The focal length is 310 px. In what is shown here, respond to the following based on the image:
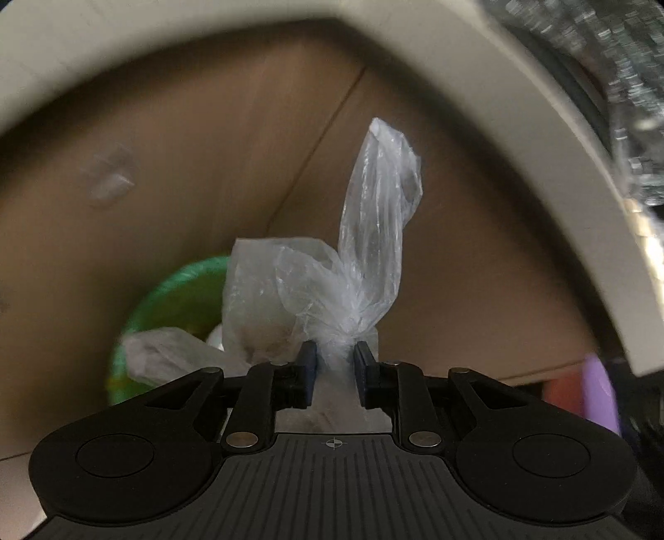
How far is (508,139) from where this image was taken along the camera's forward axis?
0.16 m

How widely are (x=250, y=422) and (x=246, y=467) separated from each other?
1.6 centimetres

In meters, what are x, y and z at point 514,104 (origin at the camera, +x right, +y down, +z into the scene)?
(0.106, -0.100, 0.139)

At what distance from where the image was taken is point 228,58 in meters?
0.15

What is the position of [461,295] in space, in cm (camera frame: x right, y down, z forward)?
(12.3, 2.0, 28.3)

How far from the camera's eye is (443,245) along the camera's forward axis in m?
0.26

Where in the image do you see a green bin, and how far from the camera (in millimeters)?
[166, 308], 334 millimeters

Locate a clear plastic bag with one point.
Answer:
(353, 266)

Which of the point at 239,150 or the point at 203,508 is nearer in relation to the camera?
the point at 203,508

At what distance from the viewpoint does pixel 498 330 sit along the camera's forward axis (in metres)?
0.28

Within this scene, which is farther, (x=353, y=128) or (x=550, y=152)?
(x=353, y=128)

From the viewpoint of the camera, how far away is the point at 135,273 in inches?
9.99

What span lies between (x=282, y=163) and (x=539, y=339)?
12.22 inches

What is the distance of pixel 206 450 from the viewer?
5.4cm

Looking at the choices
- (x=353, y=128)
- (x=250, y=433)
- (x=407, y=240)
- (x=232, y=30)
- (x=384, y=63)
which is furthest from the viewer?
(x=407, y=240)

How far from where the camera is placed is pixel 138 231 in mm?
215

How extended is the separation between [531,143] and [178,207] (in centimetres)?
27.9

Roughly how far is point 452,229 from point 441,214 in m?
0.02

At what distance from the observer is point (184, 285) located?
34.3 centimetres
